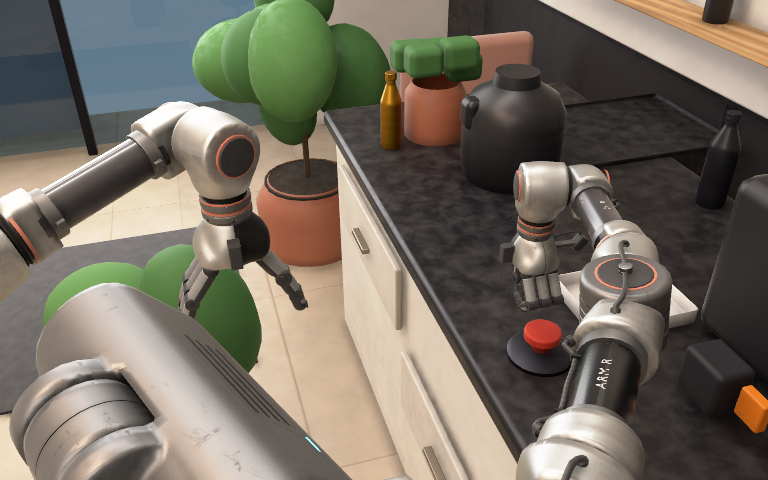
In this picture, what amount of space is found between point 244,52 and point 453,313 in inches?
56.83

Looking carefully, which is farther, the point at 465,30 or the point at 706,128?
the point at 465,30

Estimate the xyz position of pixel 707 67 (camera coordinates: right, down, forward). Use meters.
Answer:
(0.899, -0.479, 1.943)

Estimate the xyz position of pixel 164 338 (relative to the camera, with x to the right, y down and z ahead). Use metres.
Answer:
(-0.107, 0.048, 0.342)

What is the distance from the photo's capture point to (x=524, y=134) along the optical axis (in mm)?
1669

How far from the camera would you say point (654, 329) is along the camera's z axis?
0.733 metres

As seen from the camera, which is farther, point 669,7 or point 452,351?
point 669,7

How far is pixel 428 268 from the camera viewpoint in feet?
4.919

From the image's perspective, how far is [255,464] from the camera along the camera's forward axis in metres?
0.276

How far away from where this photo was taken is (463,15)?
3.804 metres

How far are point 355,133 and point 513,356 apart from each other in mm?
1043

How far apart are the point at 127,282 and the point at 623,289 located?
3.856 ft

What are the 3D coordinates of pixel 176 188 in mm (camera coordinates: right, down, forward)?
(-1066, -265, 3592)

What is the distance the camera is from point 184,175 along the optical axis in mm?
3713

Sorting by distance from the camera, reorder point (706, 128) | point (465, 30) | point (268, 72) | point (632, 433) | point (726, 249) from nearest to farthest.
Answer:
point (632, 433) < point (726, 249) < point (706, 128) < point (268, 72) < point (465, 30)

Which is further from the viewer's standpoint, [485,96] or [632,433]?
[485,96]

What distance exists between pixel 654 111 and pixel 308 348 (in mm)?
1428

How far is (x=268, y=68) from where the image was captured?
7.627ft

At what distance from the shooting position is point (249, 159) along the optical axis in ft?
2.541

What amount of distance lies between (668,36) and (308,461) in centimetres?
210.1

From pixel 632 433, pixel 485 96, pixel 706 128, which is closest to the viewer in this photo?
pixel 632 433

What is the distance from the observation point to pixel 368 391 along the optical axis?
2369 mm

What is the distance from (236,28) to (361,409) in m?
1.373
